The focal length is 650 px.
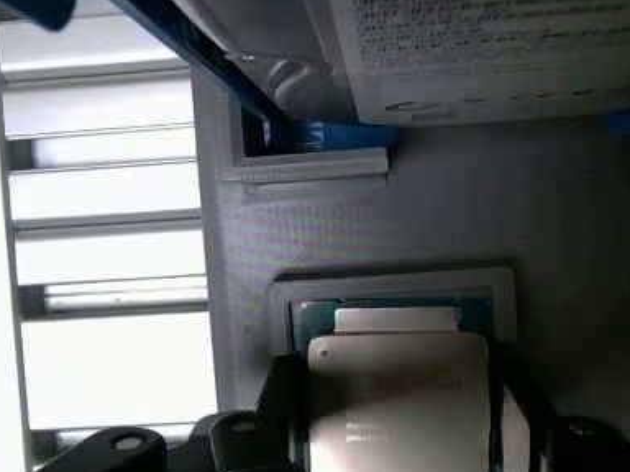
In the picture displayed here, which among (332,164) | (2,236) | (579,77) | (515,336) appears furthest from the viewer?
(2,236)

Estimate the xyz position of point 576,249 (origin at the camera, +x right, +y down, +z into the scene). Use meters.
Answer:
(0.065, 0.003, 0.157)

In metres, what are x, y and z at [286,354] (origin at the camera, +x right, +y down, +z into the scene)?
(-0.007, 0.028, 0.154)

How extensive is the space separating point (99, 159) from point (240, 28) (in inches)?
4.83

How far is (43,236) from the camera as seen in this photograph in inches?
7.01

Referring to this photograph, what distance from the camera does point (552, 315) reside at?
0.521 ft

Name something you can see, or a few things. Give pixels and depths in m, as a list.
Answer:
- grey holder [506,305]: 0.149 m
- cpu [394,410]: 0.147 m

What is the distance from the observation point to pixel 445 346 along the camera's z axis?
0.478 feet

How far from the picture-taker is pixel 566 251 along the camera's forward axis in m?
0.157

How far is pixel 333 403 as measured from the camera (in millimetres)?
149

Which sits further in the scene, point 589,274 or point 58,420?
point 58,420

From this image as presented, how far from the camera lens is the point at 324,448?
5.90 inches

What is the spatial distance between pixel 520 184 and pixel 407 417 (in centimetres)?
6.2

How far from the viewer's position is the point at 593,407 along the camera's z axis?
0.524 ft

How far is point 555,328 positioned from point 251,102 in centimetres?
9.6

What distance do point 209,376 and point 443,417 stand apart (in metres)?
0.064

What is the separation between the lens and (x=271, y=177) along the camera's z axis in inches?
5.50

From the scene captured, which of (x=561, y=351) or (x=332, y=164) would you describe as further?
(x=561, y=351)
